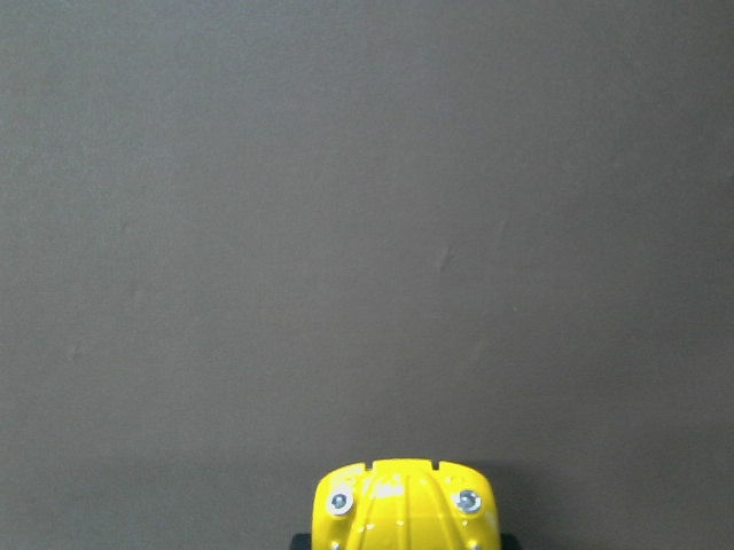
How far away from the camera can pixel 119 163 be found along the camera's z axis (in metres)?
0.18

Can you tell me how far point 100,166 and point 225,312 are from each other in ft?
0.21

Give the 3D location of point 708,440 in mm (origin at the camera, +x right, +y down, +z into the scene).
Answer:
(106, 51, 165)

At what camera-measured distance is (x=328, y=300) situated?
0.568 feet

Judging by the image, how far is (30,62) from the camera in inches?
7.12

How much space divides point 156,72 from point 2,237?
77 mm

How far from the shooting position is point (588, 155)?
0.17 m

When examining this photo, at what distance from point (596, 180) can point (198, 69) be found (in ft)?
0.44

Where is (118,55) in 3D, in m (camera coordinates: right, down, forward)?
(-0.084, -0.075, 0.179)

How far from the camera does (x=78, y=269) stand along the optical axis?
0.586 feet

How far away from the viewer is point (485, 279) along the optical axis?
170mm

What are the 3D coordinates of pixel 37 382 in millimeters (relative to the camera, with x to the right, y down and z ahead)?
(-111, 35, 179)

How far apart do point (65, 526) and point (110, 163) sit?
0.402 ft

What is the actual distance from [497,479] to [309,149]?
12.2cm

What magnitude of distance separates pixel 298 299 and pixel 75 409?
0.08 meters

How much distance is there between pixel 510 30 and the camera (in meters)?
0.17

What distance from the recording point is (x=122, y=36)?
179 millimetres

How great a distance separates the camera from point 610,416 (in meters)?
0.17
